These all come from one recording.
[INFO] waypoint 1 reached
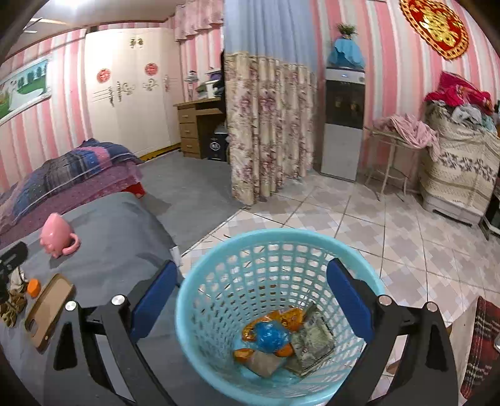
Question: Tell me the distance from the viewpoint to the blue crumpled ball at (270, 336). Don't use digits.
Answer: twenty-nine centimetres

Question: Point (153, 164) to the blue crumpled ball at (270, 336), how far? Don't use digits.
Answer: two hundred fifty-seven centimetres

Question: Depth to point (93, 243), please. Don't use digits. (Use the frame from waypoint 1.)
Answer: twenty-eight centimetres

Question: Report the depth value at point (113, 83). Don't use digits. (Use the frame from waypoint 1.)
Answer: one hundred sixty-seven centimetres

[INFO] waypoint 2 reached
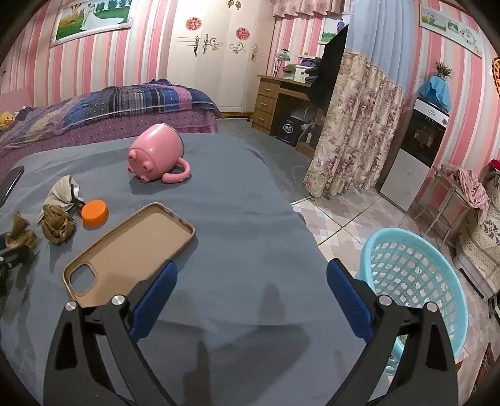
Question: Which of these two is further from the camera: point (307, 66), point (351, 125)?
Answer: point (307, 66)

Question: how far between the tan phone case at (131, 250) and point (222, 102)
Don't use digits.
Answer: two hundred eighty-four centimetres

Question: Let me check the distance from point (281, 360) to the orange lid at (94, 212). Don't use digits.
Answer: twenty-five centimetres

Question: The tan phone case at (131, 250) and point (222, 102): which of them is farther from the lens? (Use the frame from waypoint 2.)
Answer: point (222, 102)

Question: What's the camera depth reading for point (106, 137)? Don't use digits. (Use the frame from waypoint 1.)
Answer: one hundred eighty-nine centimetres

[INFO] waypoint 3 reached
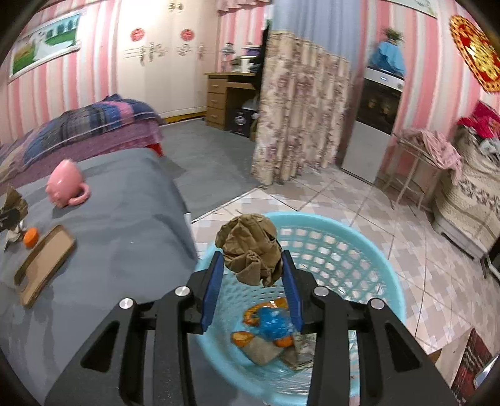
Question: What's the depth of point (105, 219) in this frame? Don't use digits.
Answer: twenty-three centimetres

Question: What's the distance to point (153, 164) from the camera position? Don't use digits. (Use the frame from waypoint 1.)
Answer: two hundred thirty-three centimetres

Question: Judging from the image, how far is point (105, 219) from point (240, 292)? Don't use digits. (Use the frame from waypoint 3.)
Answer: twenty-five centimetres

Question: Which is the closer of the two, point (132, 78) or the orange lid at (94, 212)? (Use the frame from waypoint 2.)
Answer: the orange lid at (94, 212)

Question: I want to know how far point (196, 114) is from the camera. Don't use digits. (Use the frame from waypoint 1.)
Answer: one hundred ninety-nine centimetres

